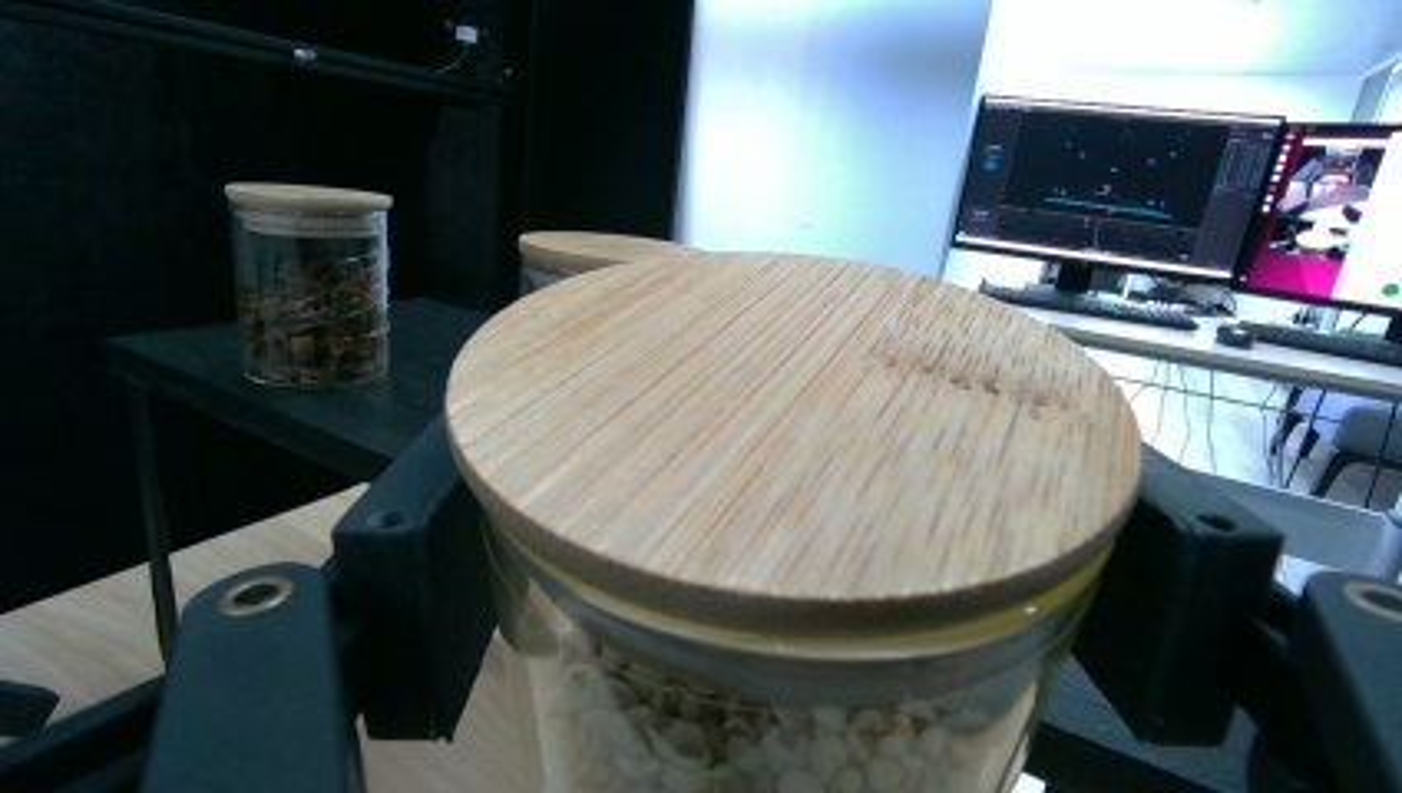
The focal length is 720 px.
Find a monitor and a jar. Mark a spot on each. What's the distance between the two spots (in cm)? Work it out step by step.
Monitor: at (1106, 186), depth ~ 163.4 cm
Jar: at (801, 454), depth ~ 6.5 cm
Difference across the image ~ 104.1 cm
Depth difference = 163.4 - 6.5 = 156.9 cm
Total distance = sqrt(difference across the image**2 + depth difference**2) = sqrt(104.1**2 + 156.9**2) = 188.3 cm
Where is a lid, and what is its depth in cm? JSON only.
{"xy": [563, 252], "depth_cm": 22.3}
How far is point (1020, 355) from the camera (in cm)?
8.3
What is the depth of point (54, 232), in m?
1.01
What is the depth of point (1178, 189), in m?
1.59
